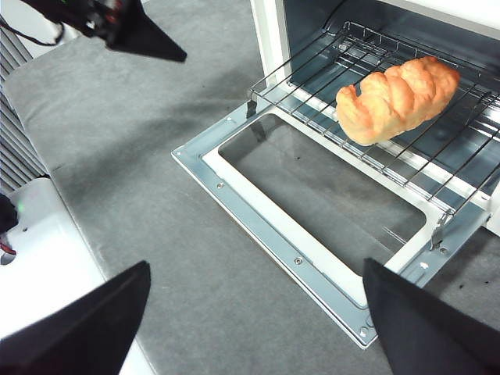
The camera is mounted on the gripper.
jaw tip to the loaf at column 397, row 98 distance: 0.239 m
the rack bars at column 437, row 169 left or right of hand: Right
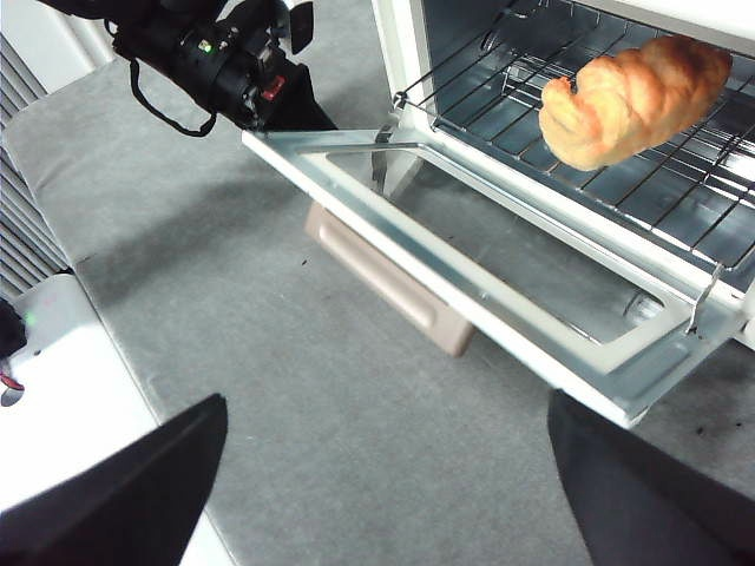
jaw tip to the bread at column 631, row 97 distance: 0.256 m
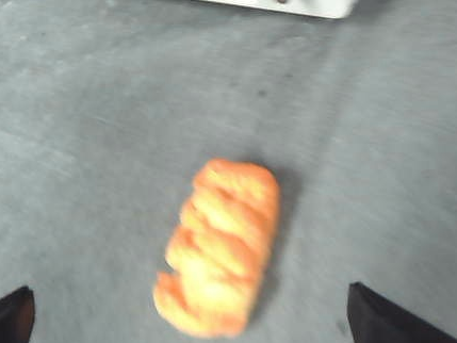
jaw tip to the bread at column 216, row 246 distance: 0.157 m
